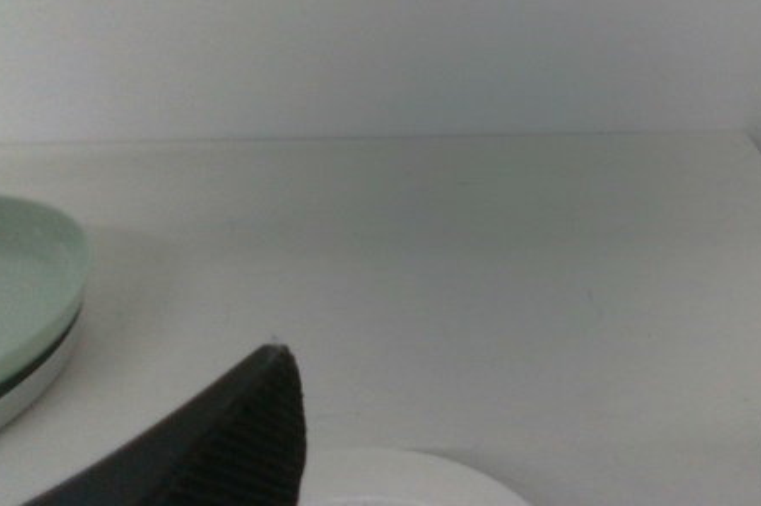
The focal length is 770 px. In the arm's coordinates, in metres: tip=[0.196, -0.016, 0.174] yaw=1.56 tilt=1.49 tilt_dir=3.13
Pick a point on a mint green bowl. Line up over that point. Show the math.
Mint green bowl: at (2, 276)
Going straight down, the gripper lands: below the image
Error right in the image ≈ -0.297 m
Error up in the image ≈ 0.297 m
Image right, in the arm's axes = (cos(yaw), sin(yaw)) = (cos(1.56), sin(1.56)) = (0.011, 1.000)
Image up, in the arm's axes = (-sin(yaw), cos(yaw)) = (-1.000, 0.011)
Move = error right × image right + error up × image up = -0.297 × (0.011, 1.000) + 0.297 × (-1.000, 0.011) = (-0.300, -0.294) m
Goal = tip + move = (0.196, -0.016) + (-0.300, -0.294) = (-0.104, -0.310) m
Distance to move = √((-0.300)² + (-0.294)²) = 0.420 m
Lined up before moving (within 0.02 m)? 0.420 ≥ 0.02, so no
